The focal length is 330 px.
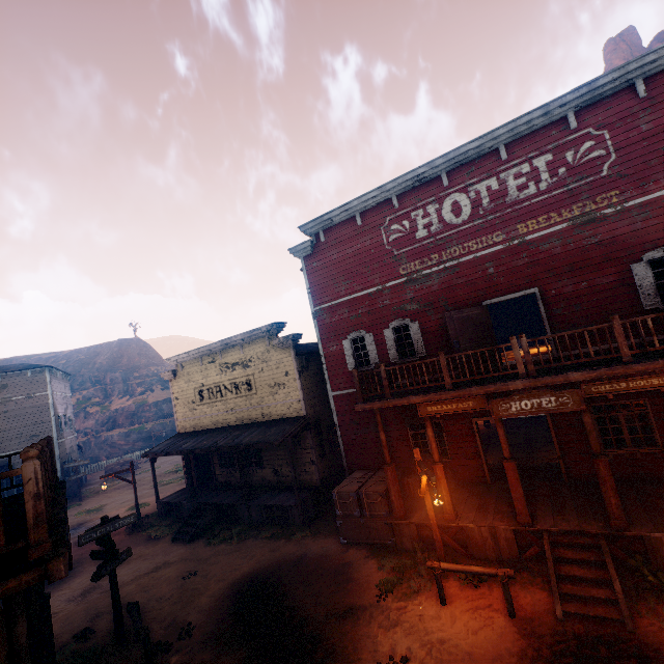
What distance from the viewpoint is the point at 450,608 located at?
25.9ft

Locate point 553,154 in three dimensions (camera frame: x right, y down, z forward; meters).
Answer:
(7.19, -5.78, 10.78)

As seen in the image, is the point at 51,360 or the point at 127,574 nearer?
the point at 127,574

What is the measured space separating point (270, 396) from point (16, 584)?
13668mm

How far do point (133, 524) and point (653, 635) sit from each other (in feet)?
66.1

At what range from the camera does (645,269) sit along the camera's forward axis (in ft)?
31.6

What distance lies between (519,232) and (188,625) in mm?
15695

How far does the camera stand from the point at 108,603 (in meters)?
11.3

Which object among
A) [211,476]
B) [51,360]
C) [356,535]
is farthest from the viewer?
[51,360]

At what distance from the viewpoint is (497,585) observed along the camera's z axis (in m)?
8.29

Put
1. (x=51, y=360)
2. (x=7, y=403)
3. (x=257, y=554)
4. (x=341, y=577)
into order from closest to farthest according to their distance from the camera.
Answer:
(x=341, y=577) < (x=257, y=554) < (x=7, y=403) < (x=51, y=360)

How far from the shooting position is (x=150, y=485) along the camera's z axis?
27312mm

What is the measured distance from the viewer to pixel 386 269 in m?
13.7

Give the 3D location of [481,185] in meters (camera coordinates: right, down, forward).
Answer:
(5.36, -5.25, 11.87)

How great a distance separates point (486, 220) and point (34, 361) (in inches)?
3286

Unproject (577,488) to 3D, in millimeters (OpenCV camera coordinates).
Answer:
(7506, 4777, 10156)

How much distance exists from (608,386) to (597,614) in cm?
468

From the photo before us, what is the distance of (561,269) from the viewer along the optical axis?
10711 mm

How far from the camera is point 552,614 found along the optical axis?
23.5ft

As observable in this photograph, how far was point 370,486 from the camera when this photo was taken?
11.8 m

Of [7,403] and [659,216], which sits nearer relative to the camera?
[659,216]

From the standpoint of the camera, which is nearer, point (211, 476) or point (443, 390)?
point (443, 390)

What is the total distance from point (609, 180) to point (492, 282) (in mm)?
4313
